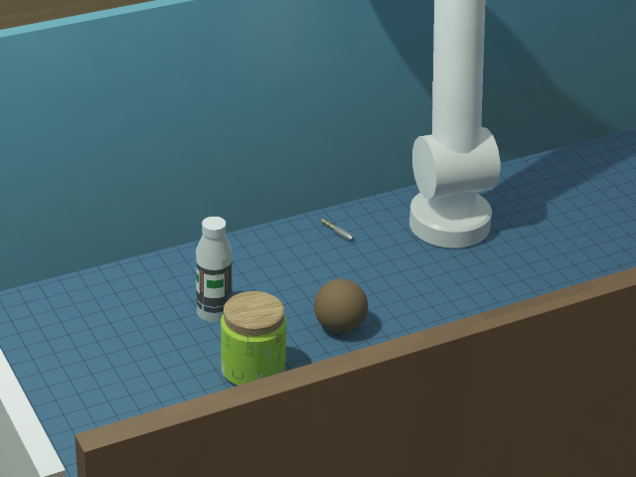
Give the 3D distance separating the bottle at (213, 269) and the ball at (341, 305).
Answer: around 0.6 ft
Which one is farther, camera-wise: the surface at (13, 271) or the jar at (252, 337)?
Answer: the surface at (13, 271)
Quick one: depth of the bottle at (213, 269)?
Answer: around 6.6 ft
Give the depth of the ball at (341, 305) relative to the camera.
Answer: around 6.6 ft
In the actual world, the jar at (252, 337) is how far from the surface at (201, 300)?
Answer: around 0.5 ft
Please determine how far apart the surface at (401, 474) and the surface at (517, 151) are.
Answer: around 4.7 ft
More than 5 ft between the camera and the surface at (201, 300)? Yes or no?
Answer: yes
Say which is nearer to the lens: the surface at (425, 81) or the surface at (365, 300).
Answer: the surface at (365, 300)
